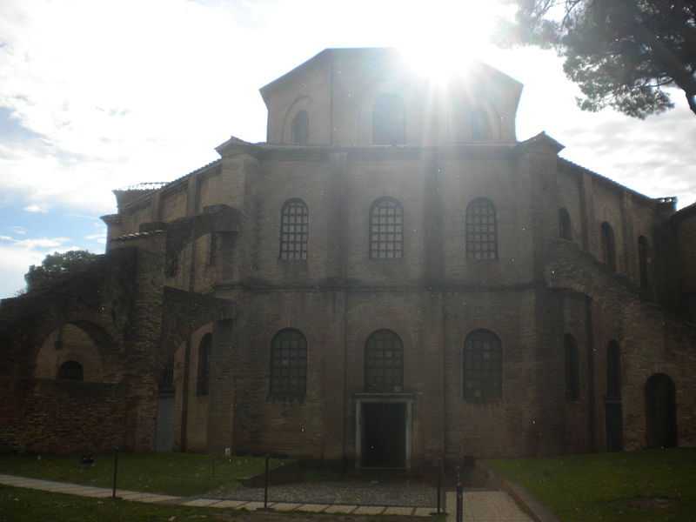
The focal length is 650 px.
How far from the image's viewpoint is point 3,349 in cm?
1516

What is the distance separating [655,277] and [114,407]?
892 inches

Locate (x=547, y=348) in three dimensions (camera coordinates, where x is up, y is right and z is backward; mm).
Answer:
(-2768, 6321, -20594)

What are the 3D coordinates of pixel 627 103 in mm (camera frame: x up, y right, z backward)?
(3882, 6877, -15992)

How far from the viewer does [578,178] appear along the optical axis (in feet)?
79.8

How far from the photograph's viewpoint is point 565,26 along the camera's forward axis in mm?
15383

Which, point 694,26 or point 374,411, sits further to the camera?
point 374,411

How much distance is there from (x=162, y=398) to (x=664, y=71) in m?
19.8

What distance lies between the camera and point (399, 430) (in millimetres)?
21750

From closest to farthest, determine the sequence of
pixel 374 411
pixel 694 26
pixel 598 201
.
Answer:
1. pixel 694 26
2. pixel 374 411
3. pixel 598 201

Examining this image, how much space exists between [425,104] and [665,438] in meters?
14.4

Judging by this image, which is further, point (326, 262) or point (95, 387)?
point (326, 262)

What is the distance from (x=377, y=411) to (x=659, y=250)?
15.6 meters

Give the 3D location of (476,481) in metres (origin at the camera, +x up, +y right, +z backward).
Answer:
(-6.30, 3.67, -18.59)

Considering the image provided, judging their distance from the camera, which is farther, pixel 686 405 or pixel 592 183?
pixel 592 183

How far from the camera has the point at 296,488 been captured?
1666cm

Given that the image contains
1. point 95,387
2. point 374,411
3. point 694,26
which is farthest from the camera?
point 374,411

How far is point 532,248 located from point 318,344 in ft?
25.2

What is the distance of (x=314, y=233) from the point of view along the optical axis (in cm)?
2250

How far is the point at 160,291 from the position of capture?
1864cm

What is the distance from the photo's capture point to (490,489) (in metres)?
16.5

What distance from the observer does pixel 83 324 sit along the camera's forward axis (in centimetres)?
1703

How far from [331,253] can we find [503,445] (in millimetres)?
8257
